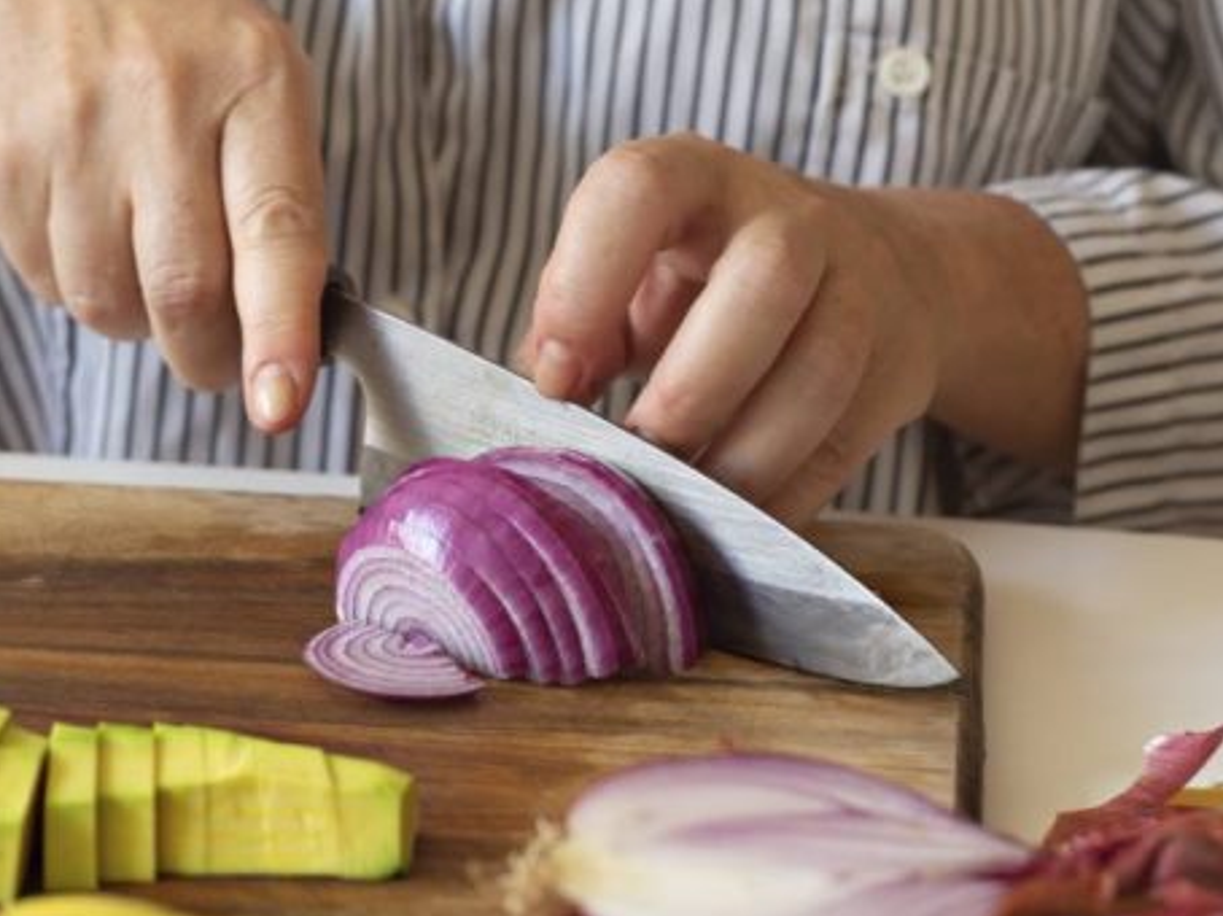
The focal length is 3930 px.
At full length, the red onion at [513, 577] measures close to 3.4 inches.
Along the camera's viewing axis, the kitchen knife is 38.3 inches out.
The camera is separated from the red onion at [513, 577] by 37.4 inches.
